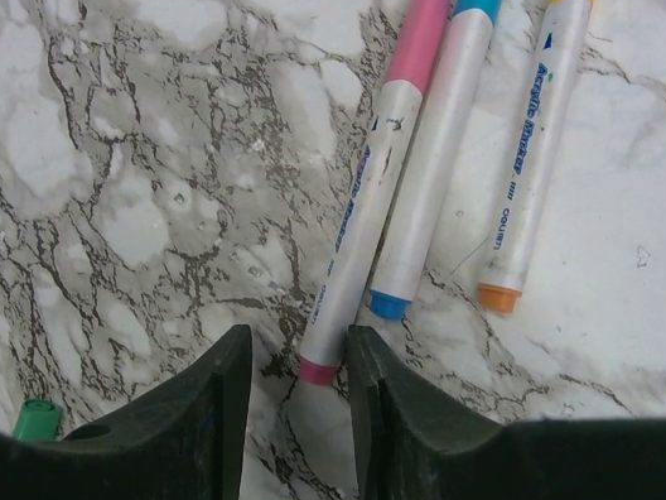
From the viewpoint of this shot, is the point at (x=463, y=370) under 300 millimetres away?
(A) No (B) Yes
(B) Yes
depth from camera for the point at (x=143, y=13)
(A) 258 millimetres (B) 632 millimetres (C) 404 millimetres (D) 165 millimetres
(D) 165 millimetres
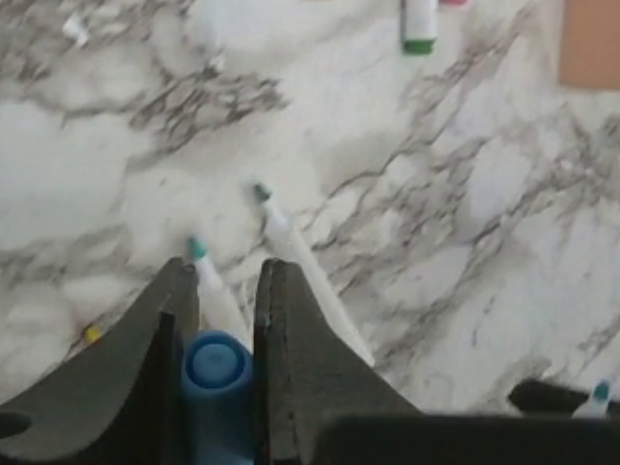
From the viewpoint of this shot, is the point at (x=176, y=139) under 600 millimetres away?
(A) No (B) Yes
(B) Yes
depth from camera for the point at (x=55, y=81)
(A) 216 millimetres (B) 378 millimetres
(A) 216 millimetres
